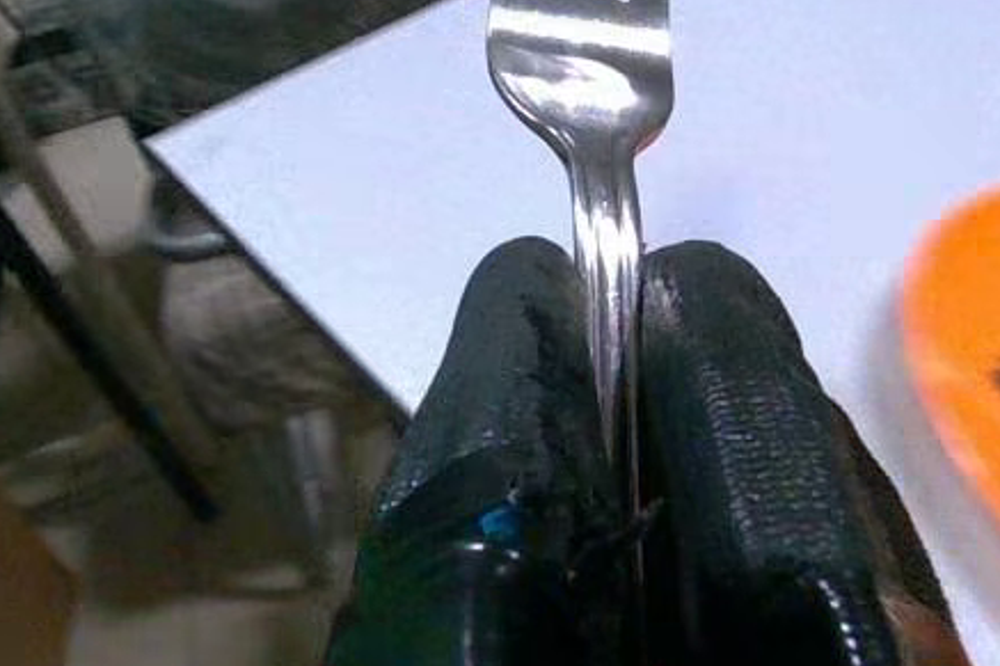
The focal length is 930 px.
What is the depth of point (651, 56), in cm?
12.3
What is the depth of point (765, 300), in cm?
8.2
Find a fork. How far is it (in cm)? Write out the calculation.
Location: (575, 49)
Opposite edges: (515, 112), (666, 117)
Size in pixels = sqrt((666 - 515)**2 + (117 - 112)**2) = 151 px
Physical size ~ 1.9 cm
Distance = focal length * physical size / size in pixels = 930 * 1.9 / 151 = 11.7 cm
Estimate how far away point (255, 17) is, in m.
0.76
